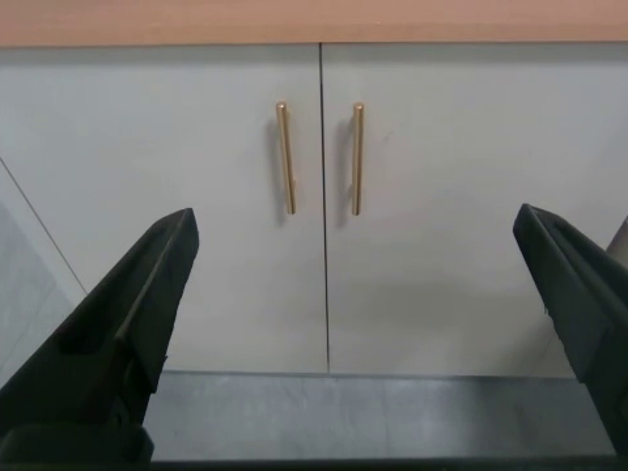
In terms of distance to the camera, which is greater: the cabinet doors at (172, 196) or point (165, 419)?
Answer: point (165, 419)
